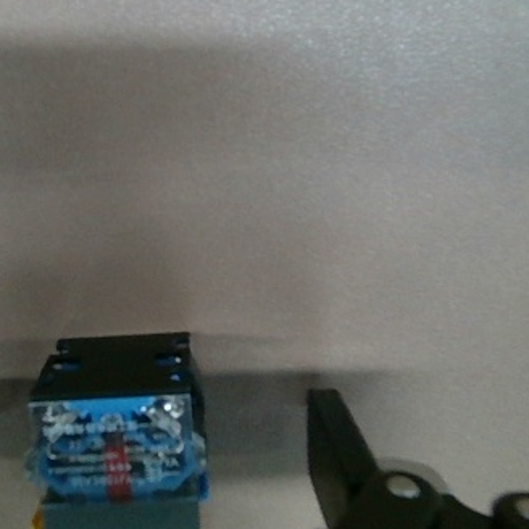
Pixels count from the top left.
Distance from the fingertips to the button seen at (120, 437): 4.2 centimeters.
